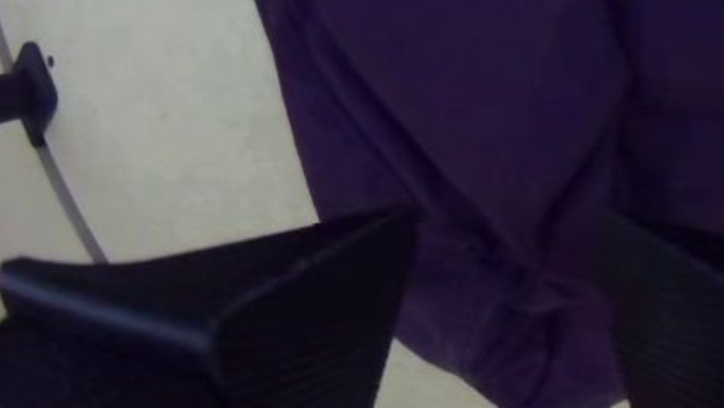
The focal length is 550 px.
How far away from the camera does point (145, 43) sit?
0.757ft

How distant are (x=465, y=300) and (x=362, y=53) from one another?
0.078 meters

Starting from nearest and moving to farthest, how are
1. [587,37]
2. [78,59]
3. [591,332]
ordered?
[587,37] < [591,332] < [78,59]

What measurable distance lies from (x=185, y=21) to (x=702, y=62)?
19.5 centimetres

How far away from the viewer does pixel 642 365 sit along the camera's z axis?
82 millimetres

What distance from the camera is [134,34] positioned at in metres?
0.233

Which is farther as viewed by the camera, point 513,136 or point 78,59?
point 78,59

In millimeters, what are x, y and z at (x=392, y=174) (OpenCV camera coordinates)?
(8, -8, 148)

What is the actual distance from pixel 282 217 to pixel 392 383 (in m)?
0.085

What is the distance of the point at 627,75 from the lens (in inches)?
4.67

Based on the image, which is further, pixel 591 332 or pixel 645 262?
pixel 591 332

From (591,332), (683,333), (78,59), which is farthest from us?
(78,59)

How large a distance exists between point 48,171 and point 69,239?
44 millimetres

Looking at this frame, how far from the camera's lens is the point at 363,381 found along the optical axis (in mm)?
92

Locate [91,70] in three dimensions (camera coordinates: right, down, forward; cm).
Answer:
(-14.5, -5.8, 25.6)

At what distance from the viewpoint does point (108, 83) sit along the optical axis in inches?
9.92

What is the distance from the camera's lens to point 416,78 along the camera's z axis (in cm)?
13.4

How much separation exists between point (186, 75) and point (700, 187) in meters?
0.201

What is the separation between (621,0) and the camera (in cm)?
11.5

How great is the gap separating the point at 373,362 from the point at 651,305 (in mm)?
48

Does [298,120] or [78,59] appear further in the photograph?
[78,59]

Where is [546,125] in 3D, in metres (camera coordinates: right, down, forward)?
(0.044, -0.019, 0.125)

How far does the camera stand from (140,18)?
22.8 centimetres
